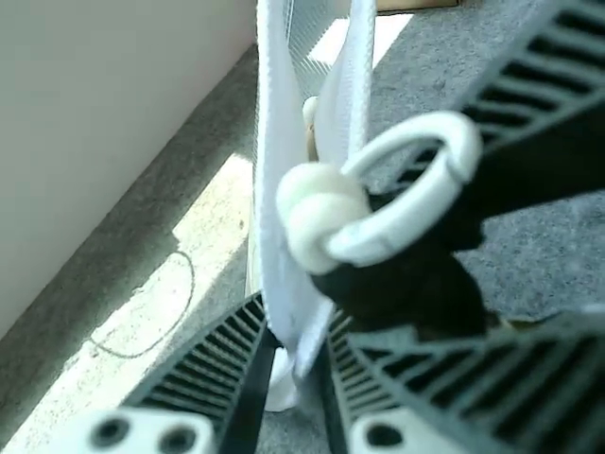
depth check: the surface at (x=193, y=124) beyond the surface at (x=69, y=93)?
Yes.
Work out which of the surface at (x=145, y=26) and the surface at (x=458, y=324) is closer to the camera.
The surface at (x=458, y=324).
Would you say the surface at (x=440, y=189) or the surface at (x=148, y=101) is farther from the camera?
The surface at (x=148, y=101).
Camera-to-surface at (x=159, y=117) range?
Around 46.6 cm.
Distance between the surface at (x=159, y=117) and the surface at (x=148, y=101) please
Around 2.0 cm.
